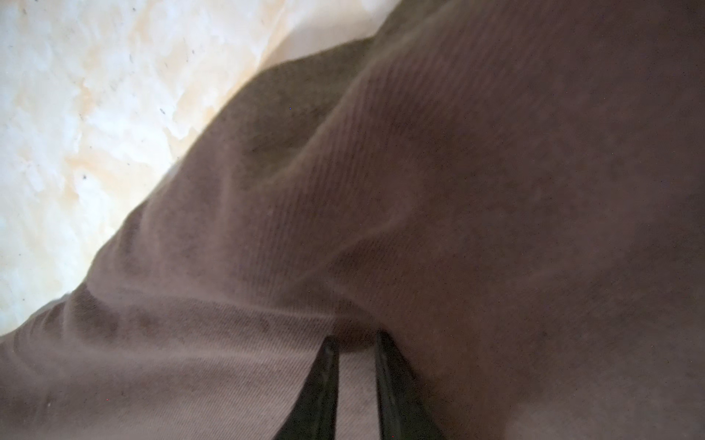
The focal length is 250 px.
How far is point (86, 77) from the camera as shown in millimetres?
125

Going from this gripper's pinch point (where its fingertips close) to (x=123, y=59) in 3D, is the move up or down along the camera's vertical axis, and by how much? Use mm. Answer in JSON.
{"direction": "up", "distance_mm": 120}

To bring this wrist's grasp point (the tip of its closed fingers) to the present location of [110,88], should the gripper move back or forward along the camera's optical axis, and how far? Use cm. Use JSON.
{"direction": "forward", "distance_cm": 2.6}

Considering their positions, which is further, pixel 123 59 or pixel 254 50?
pixel 123 59

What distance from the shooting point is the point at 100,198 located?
13.7 cm

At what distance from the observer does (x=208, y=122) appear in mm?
107

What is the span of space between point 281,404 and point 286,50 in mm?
140

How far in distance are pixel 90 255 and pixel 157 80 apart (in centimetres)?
11.1

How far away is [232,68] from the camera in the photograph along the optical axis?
99 mm

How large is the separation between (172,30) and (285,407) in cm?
16.2

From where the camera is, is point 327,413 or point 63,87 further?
point 63,87

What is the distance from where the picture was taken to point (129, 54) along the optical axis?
114mm

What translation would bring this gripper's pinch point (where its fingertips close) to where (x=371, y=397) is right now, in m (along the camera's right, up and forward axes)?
(0.007, -0.018, 0.005)

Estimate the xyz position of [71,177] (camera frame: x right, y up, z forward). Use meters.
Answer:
(-0.163, 0.022, 0.142)

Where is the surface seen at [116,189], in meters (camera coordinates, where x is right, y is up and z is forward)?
(-0.127, 0.014, 0.132)

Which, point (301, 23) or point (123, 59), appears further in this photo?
point (123, 59)

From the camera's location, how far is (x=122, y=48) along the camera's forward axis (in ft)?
0.376

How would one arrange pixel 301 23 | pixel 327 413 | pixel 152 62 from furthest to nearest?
pixel 152 62 → pixel 301 23 → pixel 327 413

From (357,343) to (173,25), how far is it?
5.74 inches

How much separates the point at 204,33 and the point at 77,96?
9.0 cm

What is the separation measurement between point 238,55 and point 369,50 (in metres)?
0.054

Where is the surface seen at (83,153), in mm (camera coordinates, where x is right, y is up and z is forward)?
(-148, 33, 135)

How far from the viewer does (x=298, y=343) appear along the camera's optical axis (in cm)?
10.6

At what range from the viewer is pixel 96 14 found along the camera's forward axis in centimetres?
11.6

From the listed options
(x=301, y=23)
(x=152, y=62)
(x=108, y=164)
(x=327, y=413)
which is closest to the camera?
(x=327, y=413)

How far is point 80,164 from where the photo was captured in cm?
13.8

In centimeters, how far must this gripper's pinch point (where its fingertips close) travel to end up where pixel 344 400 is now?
2.1
